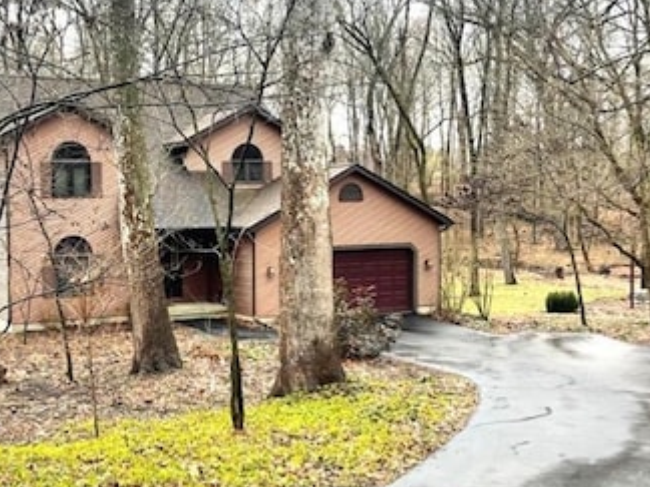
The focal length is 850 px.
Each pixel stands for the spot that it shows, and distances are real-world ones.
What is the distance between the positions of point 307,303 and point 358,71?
25.6 meters

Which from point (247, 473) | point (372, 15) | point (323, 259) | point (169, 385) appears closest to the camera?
point (247, 473)

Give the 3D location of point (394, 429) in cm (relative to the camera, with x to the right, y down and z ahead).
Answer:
(71, 197, 921)

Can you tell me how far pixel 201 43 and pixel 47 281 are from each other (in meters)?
11.8

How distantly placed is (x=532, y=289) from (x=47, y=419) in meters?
23.7

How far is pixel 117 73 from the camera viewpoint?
471 inches

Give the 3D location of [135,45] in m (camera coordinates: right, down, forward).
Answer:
(-2.72, -2.86, 11.88)

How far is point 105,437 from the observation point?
893 centimetres

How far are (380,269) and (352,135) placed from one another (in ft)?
63.8

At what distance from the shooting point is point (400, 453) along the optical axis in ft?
27.3

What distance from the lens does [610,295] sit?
3028cm

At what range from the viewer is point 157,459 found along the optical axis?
754 centimetres

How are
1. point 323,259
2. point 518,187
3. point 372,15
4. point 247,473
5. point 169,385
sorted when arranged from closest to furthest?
point 247,473 → point 323,259 → point 169,385 → point 518,187 → point 372,15

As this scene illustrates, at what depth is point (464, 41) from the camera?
36.6 meters

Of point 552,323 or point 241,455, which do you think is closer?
point 241,455

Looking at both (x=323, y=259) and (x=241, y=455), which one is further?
(x=323, y=259)

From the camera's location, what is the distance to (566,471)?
7.84 metres

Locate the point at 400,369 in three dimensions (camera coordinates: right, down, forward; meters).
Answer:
(1.26, 2.19, 15.09)

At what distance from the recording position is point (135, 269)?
46.8ft

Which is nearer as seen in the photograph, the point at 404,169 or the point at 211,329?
the point at 211,329

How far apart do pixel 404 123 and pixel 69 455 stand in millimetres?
27374

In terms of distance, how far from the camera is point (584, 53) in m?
19.3

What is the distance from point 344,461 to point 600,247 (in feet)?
120
